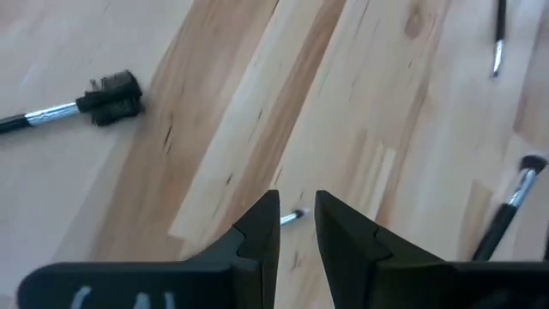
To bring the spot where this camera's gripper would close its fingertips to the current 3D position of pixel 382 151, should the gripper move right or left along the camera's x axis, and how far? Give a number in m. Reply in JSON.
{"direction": "right", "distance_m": 0.070}

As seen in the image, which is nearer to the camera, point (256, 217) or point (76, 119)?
point (256, 217)

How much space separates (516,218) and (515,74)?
0.15 m

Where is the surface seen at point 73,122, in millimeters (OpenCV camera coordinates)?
(-99, -17, 135)

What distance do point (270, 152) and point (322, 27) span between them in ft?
0.32

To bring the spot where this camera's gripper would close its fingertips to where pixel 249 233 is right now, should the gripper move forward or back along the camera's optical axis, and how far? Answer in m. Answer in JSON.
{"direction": "back", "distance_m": 0.040}

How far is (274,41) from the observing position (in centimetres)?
17.9

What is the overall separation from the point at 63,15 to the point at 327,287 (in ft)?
0.71

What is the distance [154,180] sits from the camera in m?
0.15

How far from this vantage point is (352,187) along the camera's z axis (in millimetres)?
198

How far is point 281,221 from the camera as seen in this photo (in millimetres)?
175

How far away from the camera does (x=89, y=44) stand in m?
0.14

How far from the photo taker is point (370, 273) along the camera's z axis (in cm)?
6.1

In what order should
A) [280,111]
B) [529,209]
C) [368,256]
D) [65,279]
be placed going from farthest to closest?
[529,209] > [280,111] > [368,256] > [65,279]

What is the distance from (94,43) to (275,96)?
101 millimetres

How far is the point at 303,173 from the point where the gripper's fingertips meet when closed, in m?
0.07

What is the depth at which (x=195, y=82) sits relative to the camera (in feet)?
0.52

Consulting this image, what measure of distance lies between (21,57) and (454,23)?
0.31 m

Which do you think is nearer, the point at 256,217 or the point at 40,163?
the point at 256,217

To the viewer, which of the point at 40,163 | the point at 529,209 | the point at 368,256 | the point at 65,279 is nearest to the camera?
the point at 65,279

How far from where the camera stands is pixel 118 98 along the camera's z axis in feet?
0.46

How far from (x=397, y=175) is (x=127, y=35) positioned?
0.20 m

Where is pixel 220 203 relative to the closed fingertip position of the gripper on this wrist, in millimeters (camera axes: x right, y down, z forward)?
(-43, 8, 52)

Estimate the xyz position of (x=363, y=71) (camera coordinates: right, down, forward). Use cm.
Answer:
(6.5, -6.4, 20.7)

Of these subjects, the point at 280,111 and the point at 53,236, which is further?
the point at 280,111

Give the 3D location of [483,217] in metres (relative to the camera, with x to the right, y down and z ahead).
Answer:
(0.191, 0.056, 0.254)

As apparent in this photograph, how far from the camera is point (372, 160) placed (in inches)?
8.13
